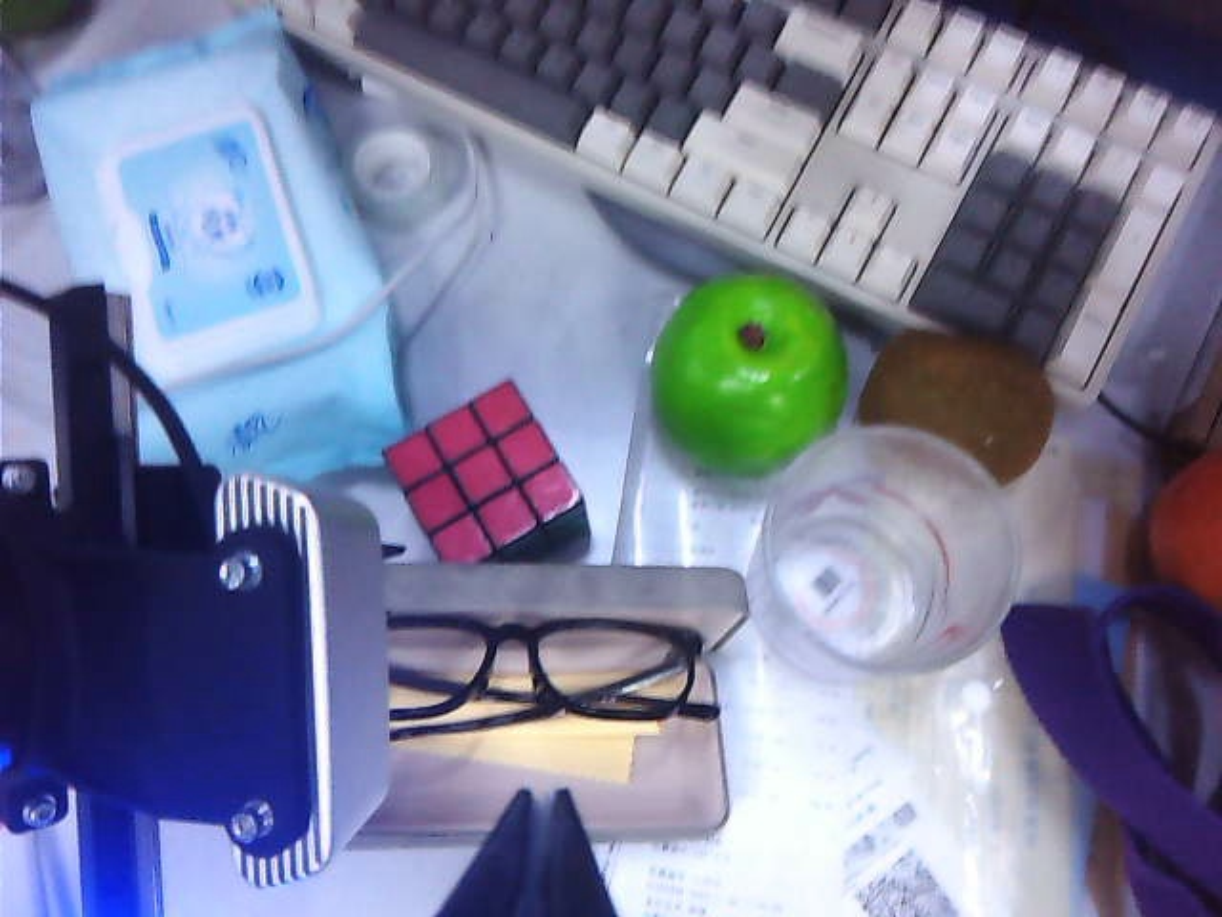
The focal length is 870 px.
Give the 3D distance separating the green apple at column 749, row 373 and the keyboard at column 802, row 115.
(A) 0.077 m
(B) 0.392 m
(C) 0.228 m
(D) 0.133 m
D
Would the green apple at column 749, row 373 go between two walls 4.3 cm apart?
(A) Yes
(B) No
B
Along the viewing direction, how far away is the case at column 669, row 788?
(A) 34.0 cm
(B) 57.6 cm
A
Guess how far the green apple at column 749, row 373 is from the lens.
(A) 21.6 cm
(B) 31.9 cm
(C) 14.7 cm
B
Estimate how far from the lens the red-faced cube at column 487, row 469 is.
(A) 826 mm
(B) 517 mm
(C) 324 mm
C
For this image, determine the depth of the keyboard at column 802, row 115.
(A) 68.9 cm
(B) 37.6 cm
B
